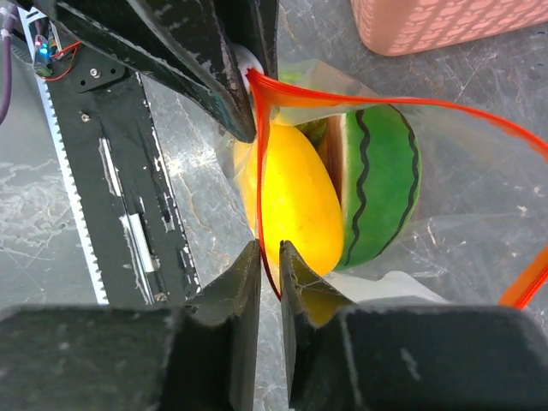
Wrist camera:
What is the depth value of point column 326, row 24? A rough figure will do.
360 mm

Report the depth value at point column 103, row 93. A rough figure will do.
394 mm

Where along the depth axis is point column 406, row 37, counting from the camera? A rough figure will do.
292 mm

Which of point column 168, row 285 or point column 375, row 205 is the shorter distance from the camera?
Point column 375, row 205

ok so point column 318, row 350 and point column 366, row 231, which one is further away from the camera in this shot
Point column 366, row 231

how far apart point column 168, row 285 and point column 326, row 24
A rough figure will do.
340 mm

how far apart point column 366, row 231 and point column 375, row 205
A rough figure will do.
18 mm

